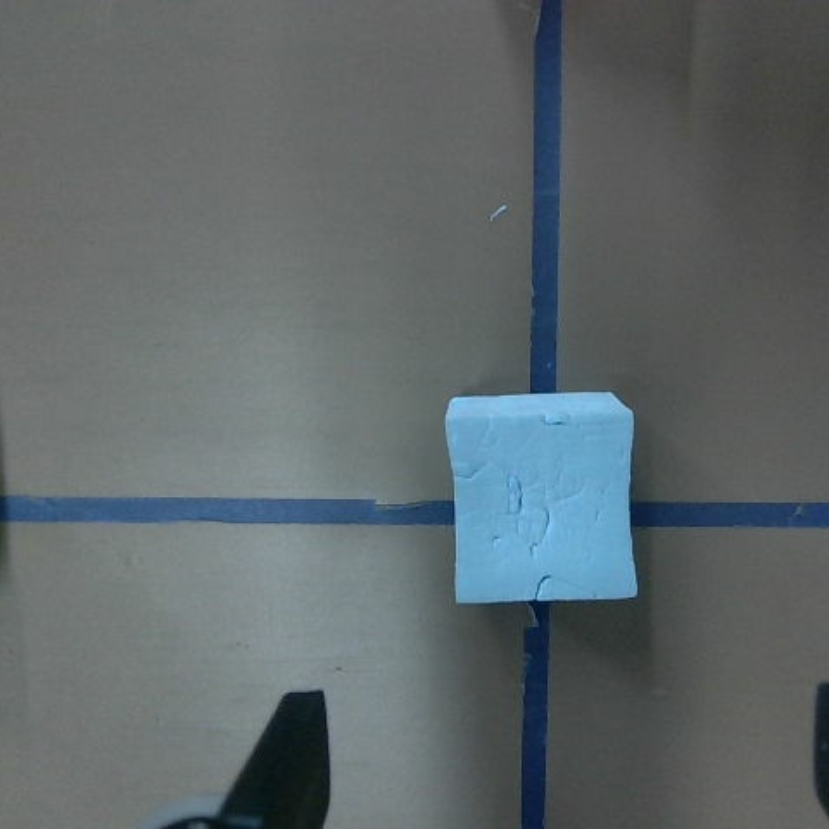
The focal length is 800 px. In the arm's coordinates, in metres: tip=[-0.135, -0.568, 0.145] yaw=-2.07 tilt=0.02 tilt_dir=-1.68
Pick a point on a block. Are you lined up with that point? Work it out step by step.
Block: pixel (539, 461)
Spot straight below the gripper: (540, 573)
Gap right in the picture ≈ 0.000 m
Gap up in the picture ≈ 0.034 m
Picture right, in the arm's axes = (cos(yaw), sin(yaw)) = (cos(-2.07), sin(-2.07)) = (-0.479, -0.878)
Picture up, in the arm's axes = (-sin(yaw), cos(yaw)) = (0.878, -0.479)
Move = gap right · picture right + gap up · picture up = 0.000 · (-0.479, -0.878) + 0.034 · (0.878, -0.479) = (0.030, -0.016) m
Goal = tip + move = (-0.135, -0.568) + (0.030, -0.016) = (-0.105, -0.584) m
Distance to move = √(0.030² + (-0.016)²) = 0.034 m
Lined up (within 0.02 m)? 0.034 ≥ 0.02, so no
